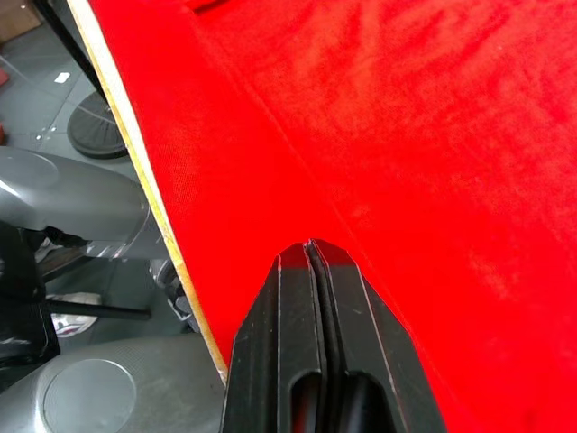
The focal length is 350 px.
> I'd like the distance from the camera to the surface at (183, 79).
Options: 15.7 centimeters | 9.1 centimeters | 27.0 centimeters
15.7 centimeters
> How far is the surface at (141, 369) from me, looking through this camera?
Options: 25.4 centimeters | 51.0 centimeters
25.4 centimeters
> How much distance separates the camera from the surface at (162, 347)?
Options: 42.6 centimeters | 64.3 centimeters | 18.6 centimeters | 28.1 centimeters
28.1 centimeters
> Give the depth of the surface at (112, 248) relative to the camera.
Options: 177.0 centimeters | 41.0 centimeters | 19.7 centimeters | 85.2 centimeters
41.0 centimeters
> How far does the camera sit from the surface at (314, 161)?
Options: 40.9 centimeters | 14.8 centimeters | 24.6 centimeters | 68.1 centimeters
14.8 centimeters
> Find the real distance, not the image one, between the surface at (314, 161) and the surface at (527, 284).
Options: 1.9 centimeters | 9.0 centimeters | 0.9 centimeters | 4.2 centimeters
9.0 centimeters
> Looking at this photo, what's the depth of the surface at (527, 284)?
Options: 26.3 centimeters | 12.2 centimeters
12.2 centimeters
